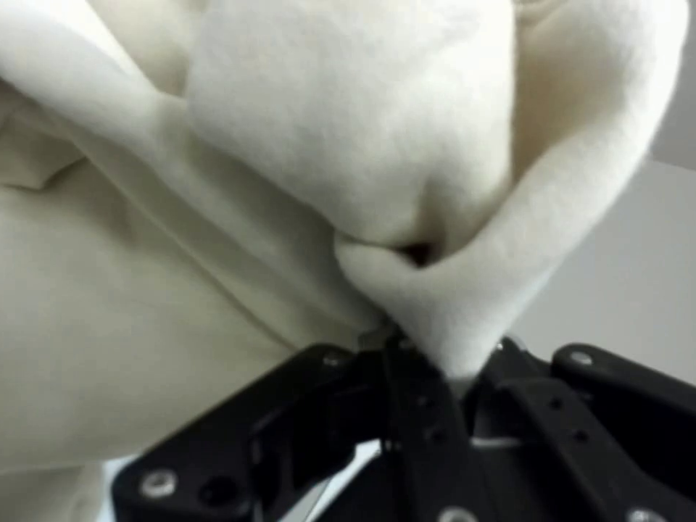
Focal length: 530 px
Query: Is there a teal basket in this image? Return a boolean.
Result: False
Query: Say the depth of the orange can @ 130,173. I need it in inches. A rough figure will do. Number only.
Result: No orange can in view.
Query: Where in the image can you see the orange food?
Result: Orange food not visible.
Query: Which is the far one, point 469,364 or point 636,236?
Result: point 636,236
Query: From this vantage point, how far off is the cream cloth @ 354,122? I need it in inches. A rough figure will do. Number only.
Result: 4
